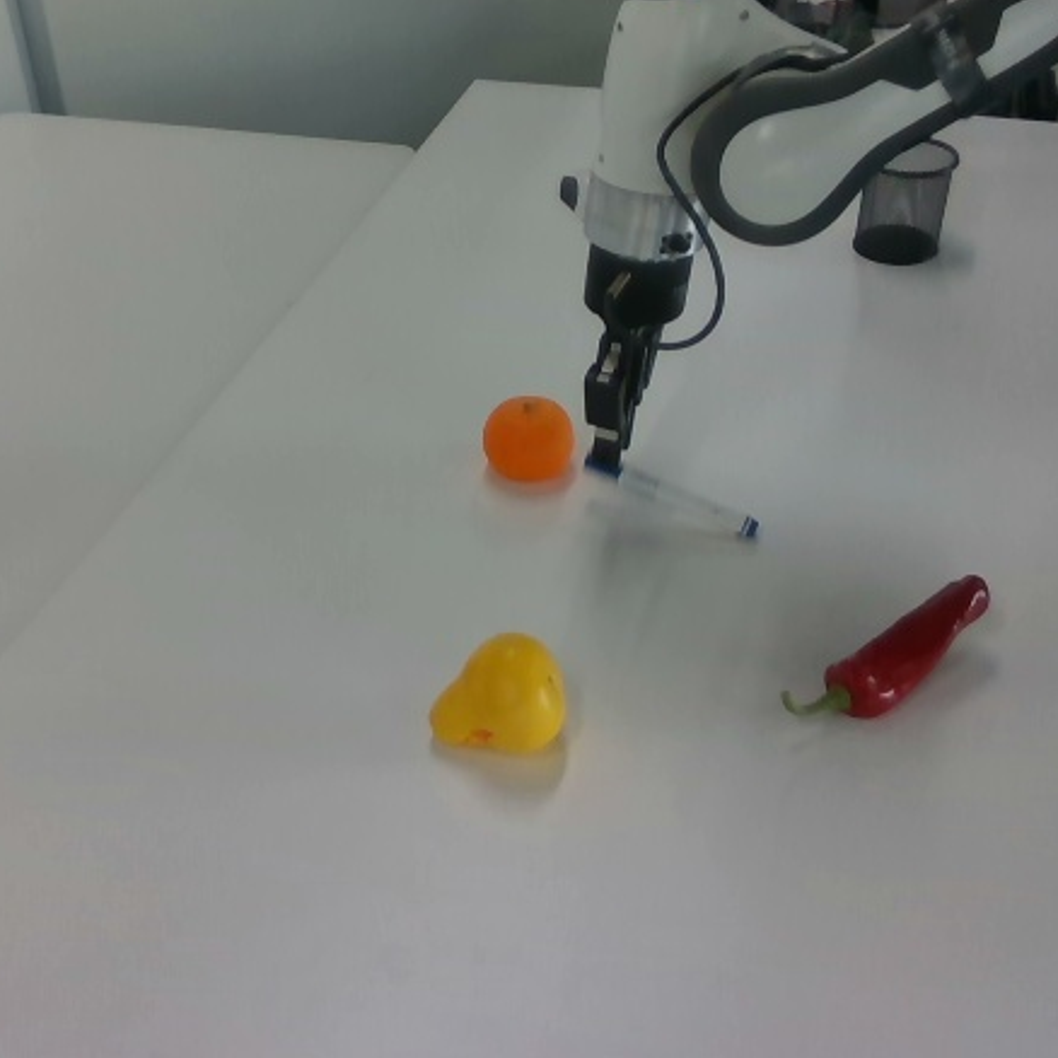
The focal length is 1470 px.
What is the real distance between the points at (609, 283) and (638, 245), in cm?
4.1
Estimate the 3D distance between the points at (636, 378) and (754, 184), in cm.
23.3
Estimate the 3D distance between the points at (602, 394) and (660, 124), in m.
0.20
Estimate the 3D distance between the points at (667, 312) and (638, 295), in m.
0.03
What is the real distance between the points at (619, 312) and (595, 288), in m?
0.03
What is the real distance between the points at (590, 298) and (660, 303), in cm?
5.1
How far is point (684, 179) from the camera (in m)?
0.99
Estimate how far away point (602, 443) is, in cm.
111.7
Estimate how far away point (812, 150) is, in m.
0.86
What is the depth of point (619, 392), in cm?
105.5
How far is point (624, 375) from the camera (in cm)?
107.8
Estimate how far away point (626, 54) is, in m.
0.96
